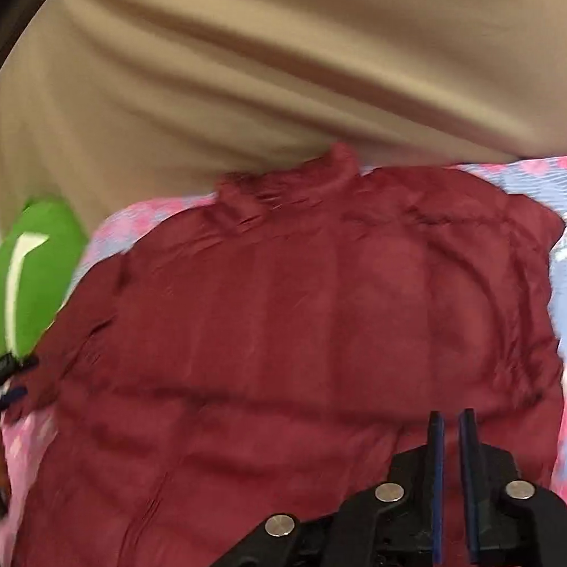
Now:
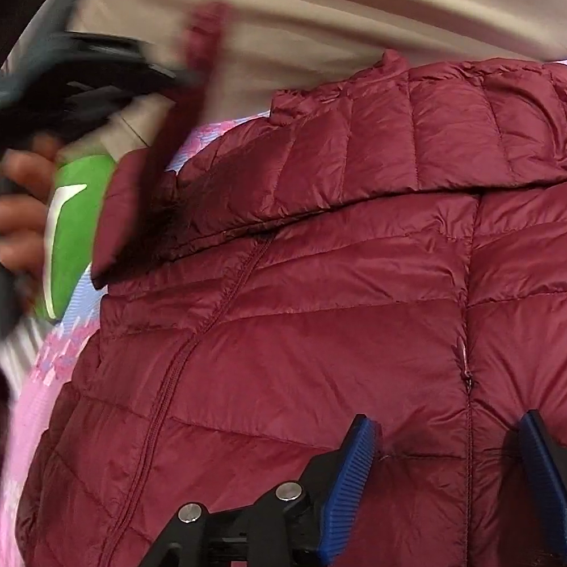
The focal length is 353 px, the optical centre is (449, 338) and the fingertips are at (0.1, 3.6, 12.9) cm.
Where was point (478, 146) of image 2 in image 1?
[404, 357]
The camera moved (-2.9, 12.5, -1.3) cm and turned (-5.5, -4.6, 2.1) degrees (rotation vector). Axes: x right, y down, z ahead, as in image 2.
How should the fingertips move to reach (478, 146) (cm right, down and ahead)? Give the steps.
Match in image 1: (404, 357)
Lens distortion: too large to triangulate
Depth: about 21.9 cm
Right of the camera: about 2.1 cm
Down from the camera: about -13.4 cm
From the fingertips = (right, down, depth) - fingertips = (2.1, -13.4, 21.9) - (0.1, 3.6, 12.9) = (2.0, -17.0, 9.0) cm
Would closing now pinch that exact spot? no
